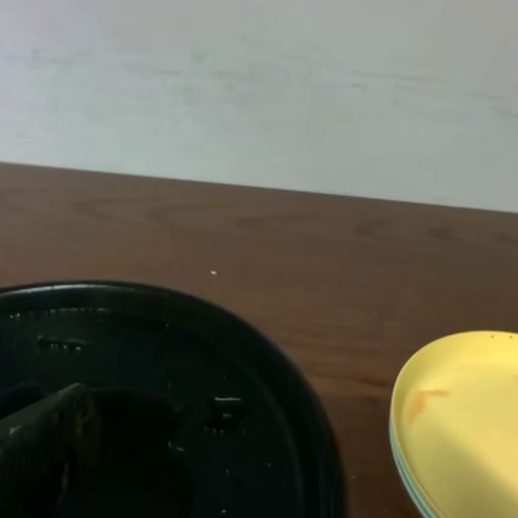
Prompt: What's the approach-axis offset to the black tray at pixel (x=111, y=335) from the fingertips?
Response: About 225 millimetres.

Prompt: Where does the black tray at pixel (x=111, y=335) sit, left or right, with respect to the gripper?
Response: For the black tray at pixel (x=111, y=335), it's left.

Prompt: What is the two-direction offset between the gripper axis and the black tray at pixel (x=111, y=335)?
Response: Move 162 millimetres to the left and 131 millimetres down.

